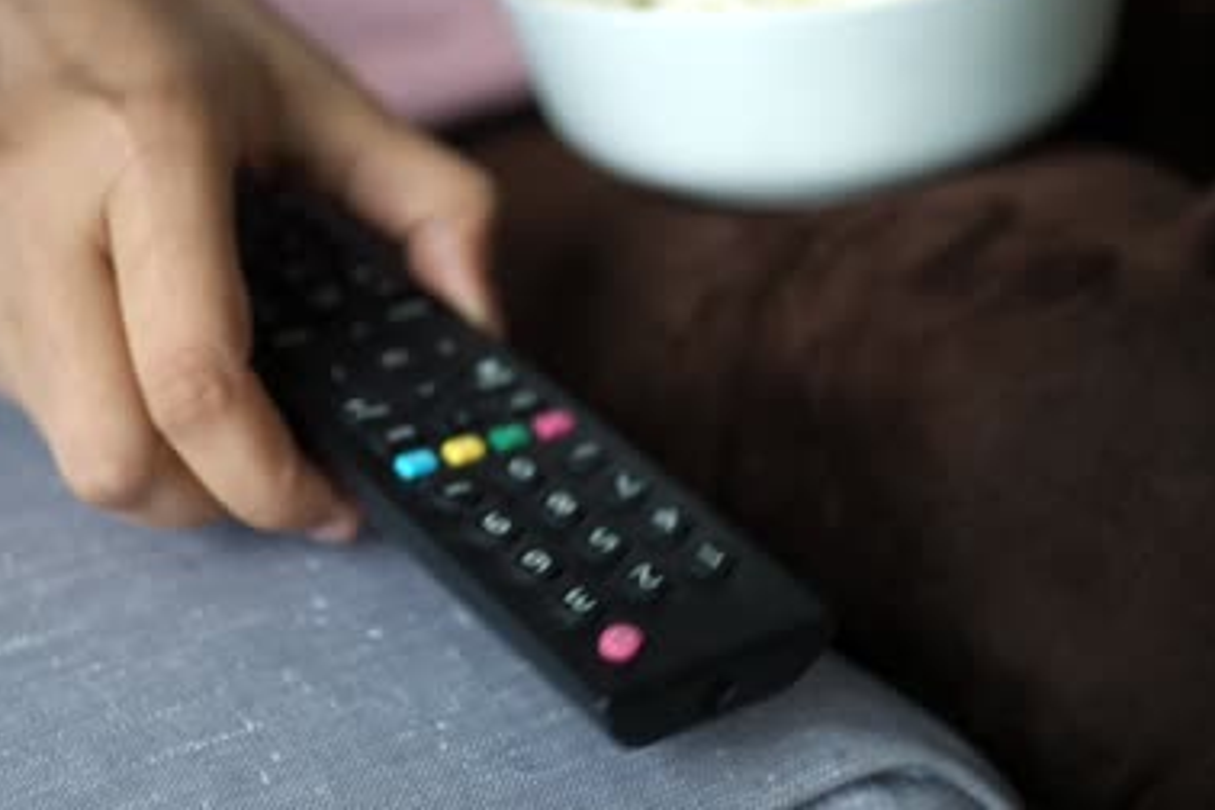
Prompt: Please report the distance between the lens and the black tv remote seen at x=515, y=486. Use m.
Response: Approx. 0.470 metres

